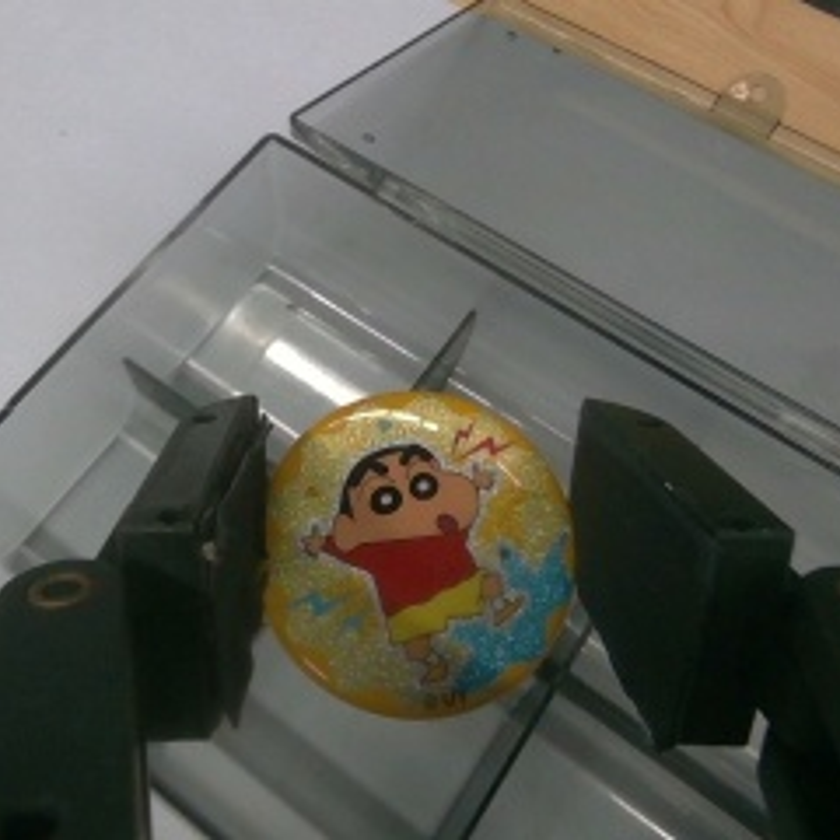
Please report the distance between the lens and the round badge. 8.7 cm
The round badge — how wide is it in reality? 3.4 cm
